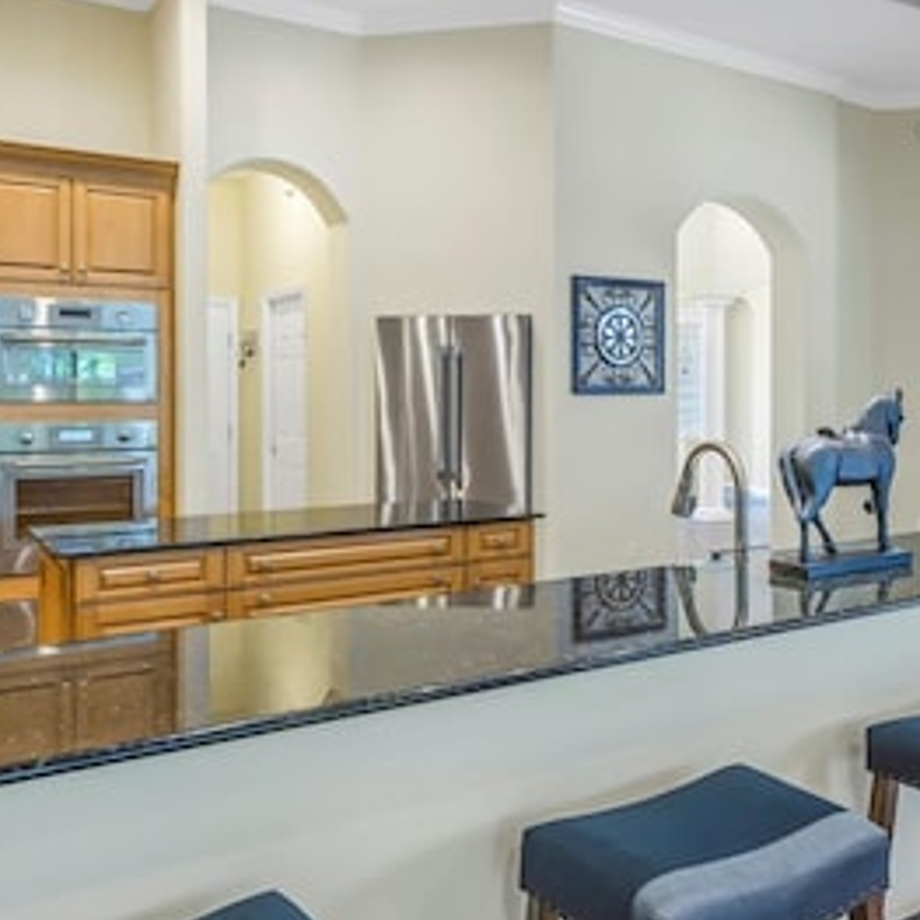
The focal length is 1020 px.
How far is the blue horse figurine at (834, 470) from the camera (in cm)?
215.6
